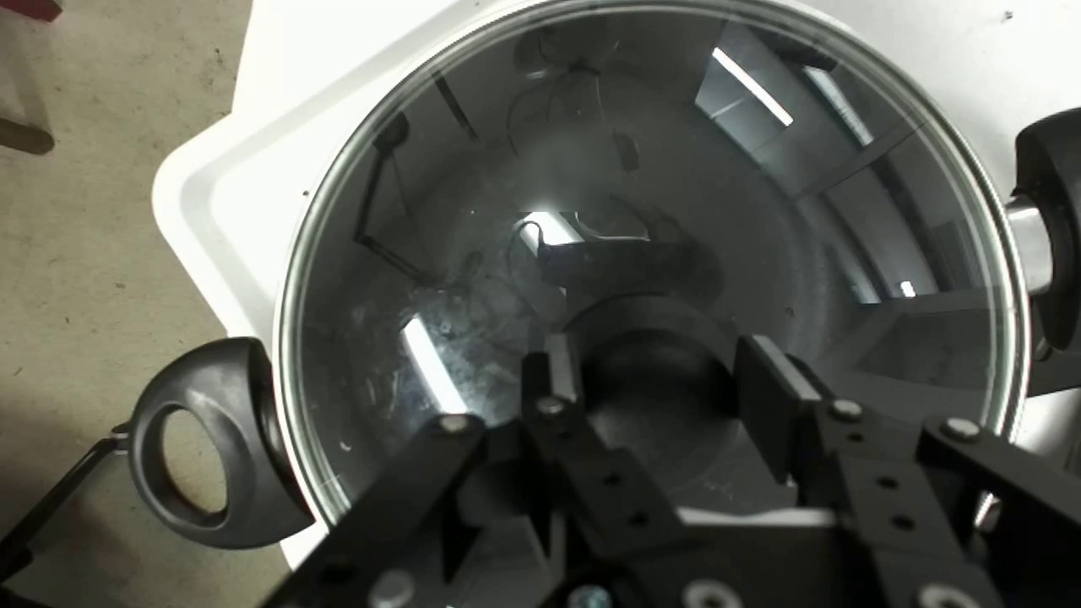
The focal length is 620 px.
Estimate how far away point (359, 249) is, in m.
0.23
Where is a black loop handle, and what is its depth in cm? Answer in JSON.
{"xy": [252, 456], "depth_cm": 25.3}
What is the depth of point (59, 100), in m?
1.11
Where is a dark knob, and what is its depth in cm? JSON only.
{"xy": [659, 388], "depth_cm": 16.6}
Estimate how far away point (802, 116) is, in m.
0.22
